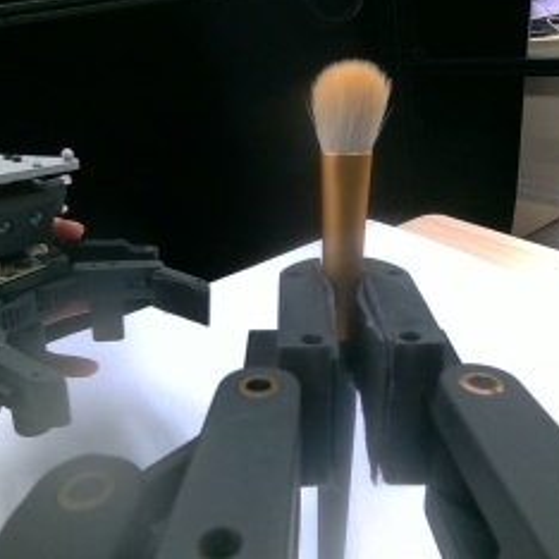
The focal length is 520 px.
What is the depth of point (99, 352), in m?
0.474
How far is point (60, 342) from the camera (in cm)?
49.8
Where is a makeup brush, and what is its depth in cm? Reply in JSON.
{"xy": [349, 84], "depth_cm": 8.0}
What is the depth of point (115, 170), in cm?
114.6
